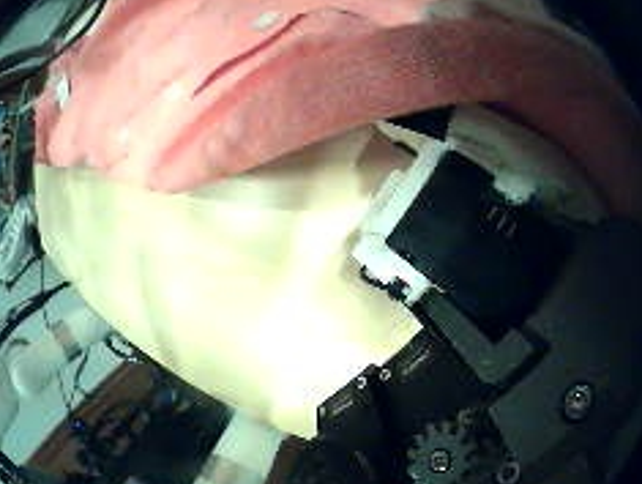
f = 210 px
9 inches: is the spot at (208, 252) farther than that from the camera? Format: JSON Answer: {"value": false}
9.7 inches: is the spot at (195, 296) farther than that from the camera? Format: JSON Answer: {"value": false}
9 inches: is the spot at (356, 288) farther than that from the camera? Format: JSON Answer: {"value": false}
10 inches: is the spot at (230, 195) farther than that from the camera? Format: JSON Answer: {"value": false}
